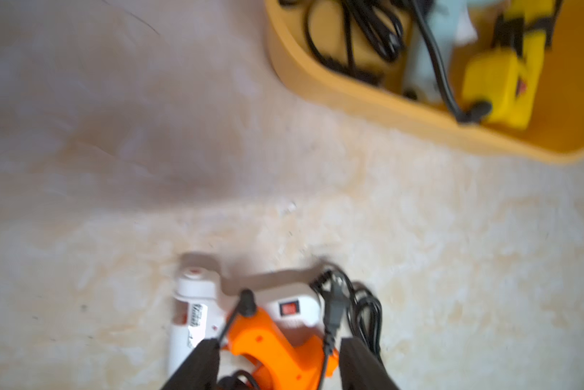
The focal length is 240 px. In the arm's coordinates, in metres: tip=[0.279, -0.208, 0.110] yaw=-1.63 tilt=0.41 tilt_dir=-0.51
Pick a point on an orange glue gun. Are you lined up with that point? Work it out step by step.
Orange glue gun: pixel (265, 344)
Going straight down, the gripper lands at: (253, 268)
Gap right in the image ≈ 0.004 m
Gap up in the image ≈ -0.037 m
Image right, in the arm's axes = (cos(yaw), sin(yaw)) = (cos(-1.63), sin(-1.63)) = (-0.059, -0.998)
Image up, in the arm's axes = (-sin(yaw), cos(yaw)) = (0.998, -0.059)
Move = gap right · image right + gap up · image up = 0.004 · (-0.059, -0.998) + (-0.037) · (0.998, -0.059) = (-0.037, -0.002) m
Target = tip + move = (0.279, -0.208) + (-0.037, -0.002) = (0.242, -0.210) m
Length of the move = √((-0.037)² + (-0.002)²) = 0.037 m
Lined up (within 0.02 m)? 0.037 ≥ 0.02, so no
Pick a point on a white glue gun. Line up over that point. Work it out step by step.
White glue gun: pixel (190, 322)
Going straight down, the gripper lands at: (253, 268)
Gap right in the image ≈ -0.046 m
Gap up in the image ≈ -0.027 m
Image right, in the arm's axes = (cos(yaw), sin(yaw)) = (cos(-1.63), sin(-1.63)) = (-0.059, -0.998)
Image up, in the arm's axes = (-sin(yaw), cos(yaw)) = (0.998, -0.059)
Move = gap right · image right + gap up · image up = -0.046 · (-0.059, -0.998) + (-0.027) · (0.998, -0.059) = (-0.024, 0.048) m
Target = tip + move = (0.279, -0.208) + (-0.024, 0.048) = (0.255, -0.160) m
Length of the move = √((-0.024)² + 0.048²) = 0.054 m
Lined up before the move (within 0.02 m)? 0.054 ≥ 0.02, so no
